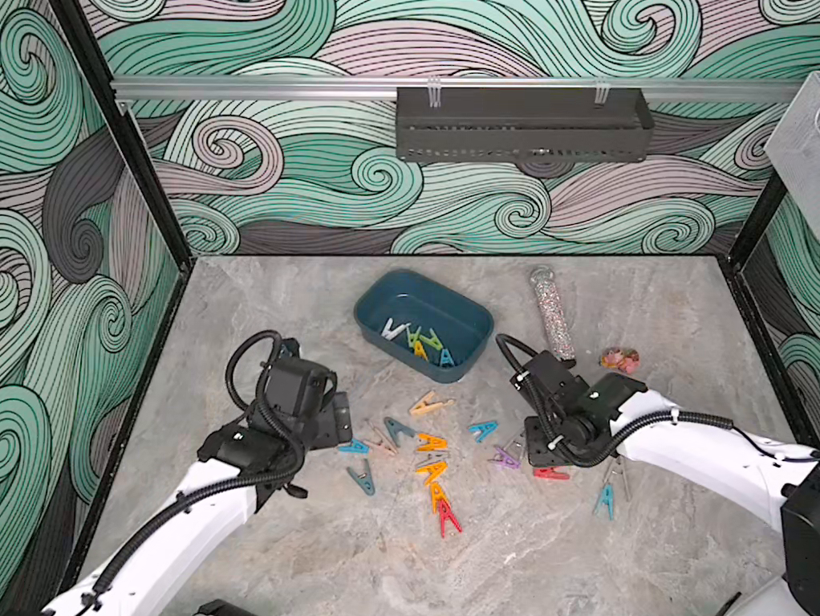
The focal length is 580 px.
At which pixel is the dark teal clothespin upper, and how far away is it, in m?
(394, 428), 0.968 m
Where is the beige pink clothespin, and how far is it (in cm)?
(384, 444), 94.7 cm
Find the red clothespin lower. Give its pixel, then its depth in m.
(446, 513), 0.879 m
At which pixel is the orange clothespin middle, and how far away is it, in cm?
(432, 471), 92.4 cm
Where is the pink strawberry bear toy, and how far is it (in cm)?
(627, 359), 102.5 cm
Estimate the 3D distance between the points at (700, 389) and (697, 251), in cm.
37.2
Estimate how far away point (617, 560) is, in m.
0.845
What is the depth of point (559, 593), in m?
0.816
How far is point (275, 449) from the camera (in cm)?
58.0
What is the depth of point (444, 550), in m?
0.853
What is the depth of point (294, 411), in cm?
63.3
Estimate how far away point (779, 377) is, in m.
1.108
